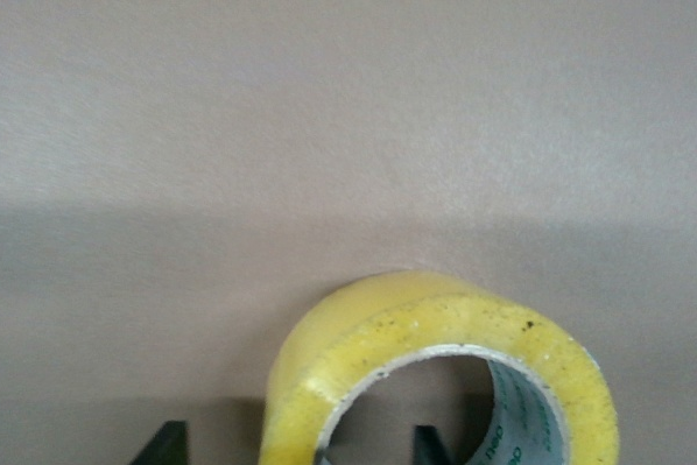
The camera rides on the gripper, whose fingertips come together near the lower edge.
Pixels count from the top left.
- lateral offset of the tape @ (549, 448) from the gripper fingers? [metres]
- Right by 0.077 m.
